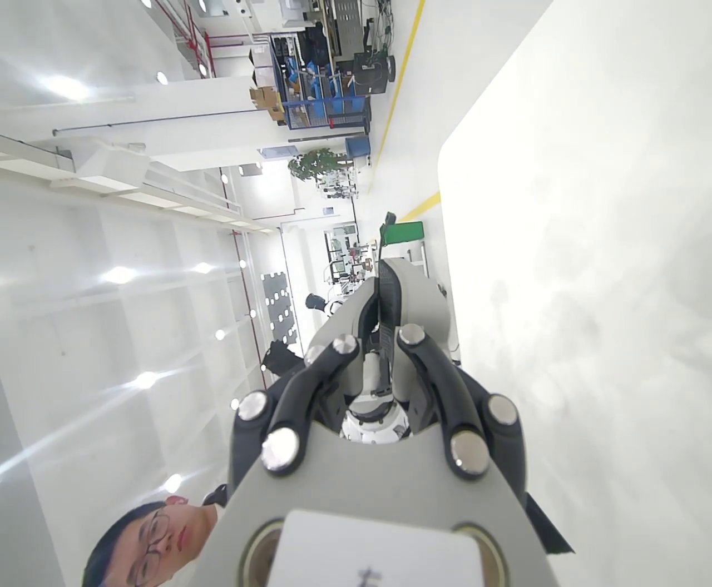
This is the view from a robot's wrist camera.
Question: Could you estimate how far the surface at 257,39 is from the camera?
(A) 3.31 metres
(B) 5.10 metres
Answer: B

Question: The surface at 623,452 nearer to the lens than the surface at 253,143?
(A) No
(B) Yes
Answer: B

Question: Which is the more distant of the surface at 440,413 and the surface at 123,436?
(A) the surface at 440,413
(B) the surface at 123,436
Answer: B

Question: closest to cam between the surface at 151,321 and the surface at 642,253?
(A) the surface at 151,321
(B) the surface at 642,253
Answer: B

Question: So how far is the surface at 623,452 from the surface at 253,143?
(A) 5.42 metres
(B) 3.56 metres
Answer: A

